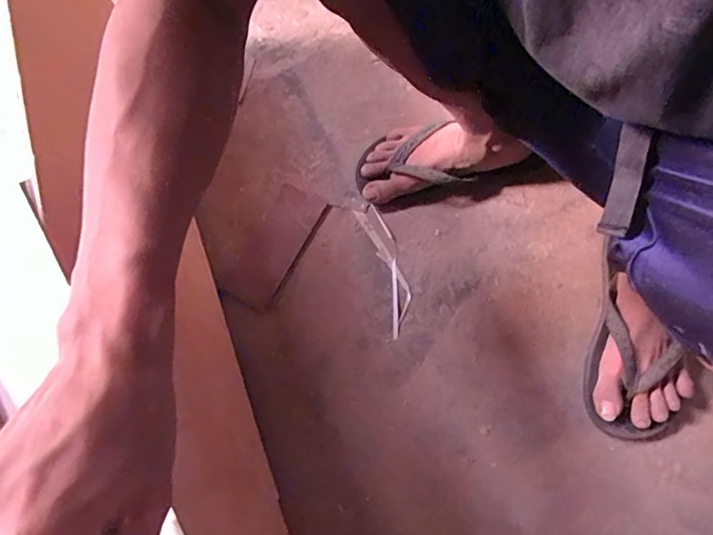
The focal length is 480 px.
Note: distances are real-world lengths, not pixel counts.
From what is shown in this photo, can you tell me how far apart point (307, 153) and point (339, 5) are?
381 millimetres

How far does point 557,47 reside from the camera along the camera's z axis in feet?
0.99

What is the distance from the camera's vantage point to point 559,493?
1.829 ft

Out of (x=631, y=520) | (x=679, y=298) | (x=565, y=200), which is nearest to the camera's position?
(x=679, y=298)

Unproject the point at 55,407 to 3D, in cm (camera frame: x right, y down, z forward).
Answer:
(-13.1, 6.1, 22.0)

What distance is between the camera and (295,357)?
642 millimetres

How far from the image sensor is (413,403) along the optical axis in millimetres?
609

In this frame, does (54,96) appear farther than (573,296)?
No

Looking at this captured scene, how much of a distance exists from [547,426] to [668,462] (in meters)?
0.14

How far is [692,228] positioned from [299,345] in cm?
47.1

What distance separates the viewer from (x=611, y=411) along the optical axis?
538 mm

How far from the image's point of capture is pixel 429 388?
614mm

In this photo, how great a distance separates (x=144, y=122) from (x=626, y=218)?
1.126ft

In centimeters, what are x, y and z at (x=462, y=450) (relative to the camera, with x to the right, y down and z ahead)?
(13.2, 22.6, 58.4)

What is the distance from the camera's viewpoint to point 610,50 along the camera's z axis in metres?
0.27

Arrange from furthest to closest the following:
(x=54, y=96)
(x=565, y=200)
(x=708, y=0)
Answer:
(x=565, y=200) > (x=54, y=96) > (x=708, y=0)

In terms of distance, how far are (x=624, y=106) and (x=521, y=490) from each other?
456 millimetres

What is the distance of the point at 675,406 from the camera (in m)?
0.53

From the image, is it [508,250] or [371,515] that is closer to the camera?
[371,515]

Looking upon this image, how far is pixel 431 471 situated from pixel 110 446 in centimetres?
45.1

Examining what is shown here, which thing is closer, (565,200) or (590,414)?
(590,414)

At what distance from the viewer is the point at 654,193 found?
13.90 inches

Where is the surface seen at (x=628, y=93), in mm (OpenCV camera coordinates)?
(166, -106, 282)
